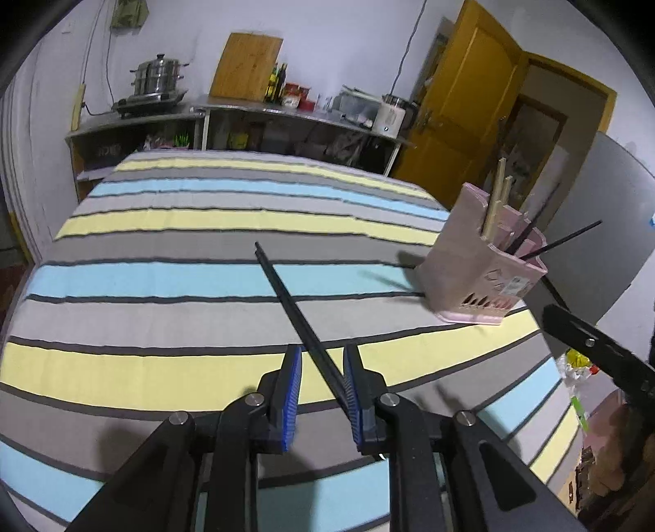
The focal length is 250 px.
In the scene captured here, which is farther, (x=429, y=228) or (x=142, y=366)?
(x=429, y=228)

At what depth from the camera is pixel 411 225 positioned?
0.43 meters

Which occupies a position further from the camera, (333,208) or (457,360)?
(333,208)

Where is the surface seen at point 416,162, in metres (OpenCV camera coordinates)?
(0.599, -0.801, 1.415)

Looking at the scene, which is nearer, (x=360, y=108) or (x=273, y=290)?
(x=273, y=290)

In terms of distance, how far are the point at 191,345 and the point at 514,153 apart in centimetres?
427.4

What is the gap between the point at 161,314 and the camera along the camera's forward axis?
183mm

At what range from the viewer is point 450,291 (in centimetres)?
26.4

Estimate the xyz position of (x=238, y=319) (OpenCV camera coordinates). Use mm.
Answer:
(-74, 28, 205)

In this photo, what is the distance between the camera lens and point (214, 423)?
0.220ft

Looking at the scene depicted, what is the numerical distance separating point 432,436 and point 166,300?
0.723ft

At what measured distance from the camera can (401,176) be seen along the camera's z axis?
1.48 m

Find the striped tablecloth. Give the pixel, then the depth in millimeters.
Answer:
(164,282), 204 millimeters

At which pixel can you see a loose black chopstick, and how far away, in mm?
(295,307), 230 mm

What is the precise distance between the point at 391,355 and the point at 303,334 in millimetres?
84

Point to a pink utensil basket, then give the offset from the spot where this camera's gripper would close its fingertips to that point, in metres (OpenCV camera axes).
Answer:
(483, 266), offset (0.166, -0.055, 0.093)

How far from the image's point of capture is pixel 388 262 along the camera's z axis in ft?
1.06

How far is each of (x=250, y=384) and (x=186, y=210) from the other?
244 mm

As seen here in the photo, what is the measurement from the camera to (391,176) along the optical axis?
1483mm

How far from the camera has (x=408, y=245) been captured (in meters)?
0.37
